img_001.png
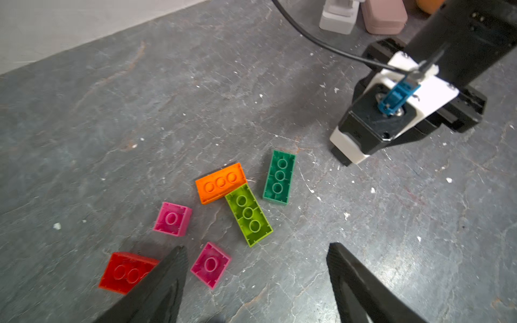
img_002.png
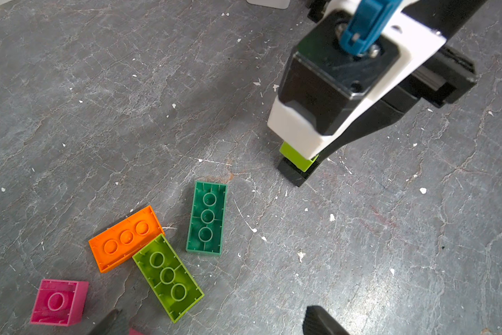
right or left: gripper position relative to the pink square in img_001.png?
right
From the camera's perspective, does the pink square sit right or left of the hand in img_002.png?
left
